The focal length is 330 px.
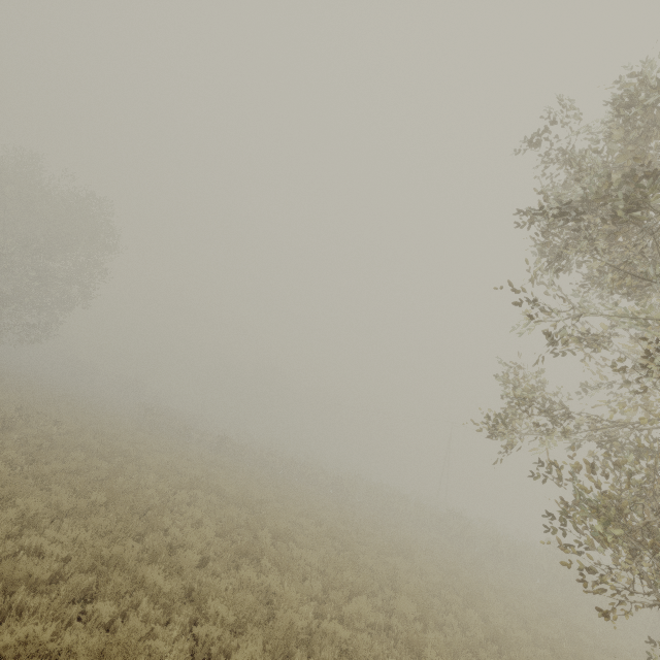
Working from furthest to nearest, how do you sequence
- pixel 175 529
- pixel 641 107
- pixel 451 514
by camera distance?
pixel 451 514
pixel 175 529
pixel 641 107

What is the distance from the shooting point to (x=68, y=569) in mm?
6207

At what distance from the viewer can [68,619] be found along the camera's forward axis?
16.6 feet

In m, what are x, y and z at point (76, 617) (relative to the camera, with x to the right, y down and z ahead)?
(-4.14, 4.70, 5.40)

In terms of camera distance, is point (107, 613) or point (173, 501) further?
point (173, 501)

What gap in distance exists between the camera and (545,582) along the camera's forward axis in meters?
20.1

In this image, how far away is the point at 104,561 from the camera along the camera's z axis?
23.1ft

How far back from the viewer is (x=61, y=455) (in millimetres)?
11797

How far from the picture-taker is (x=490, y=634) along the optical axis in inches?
354

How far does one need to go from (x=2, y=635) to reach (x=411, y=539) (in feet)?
59.9

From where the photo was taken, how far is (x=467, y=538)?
72.9 ft

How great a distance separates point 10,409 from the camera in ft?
54.3

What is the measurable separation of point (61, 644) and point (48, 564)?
2.25 meters

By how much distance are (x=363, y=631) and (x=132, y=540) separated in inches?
232

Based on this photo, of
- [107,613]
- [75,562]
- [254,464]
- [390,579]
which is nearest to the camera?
[107,613]

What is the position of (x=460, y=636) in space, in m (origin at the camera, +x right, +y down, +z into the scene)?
(3.50, 8.22, 8.84)

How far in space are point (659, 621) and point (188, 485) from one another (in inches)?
918

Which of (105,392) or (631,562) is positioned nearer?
(631,562)

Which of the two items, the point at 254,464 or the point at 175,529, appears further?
the point at 254,464

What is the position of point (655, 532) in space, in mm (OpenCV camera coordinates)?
(4622, 2878, 4688)

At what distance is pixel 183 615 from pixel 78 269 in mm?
32818

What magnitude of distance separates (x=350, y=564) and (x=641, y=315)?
33.8ft
